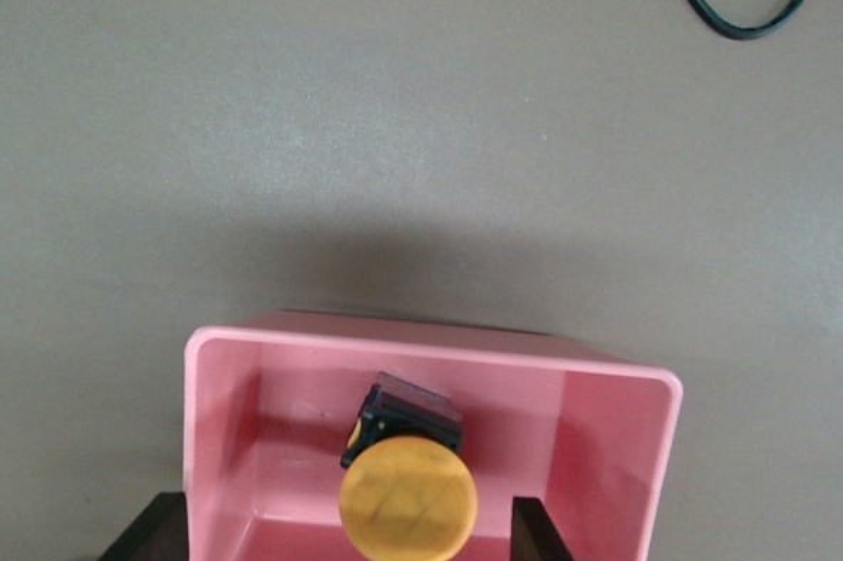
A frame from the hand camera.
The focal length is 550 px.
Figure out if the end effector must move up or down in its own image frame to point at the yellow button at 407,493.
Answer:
Up, in its own frame.
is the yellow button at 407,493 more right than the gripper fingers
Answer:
Yes
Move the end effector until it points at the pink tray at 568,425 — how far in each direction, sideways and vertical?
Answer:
8.5 cm right and 0.5 cm up to line up with the pink tray at 568,425.
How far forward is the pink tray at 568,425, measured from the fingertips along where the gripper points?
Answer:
6.3 cm from the fingertips.
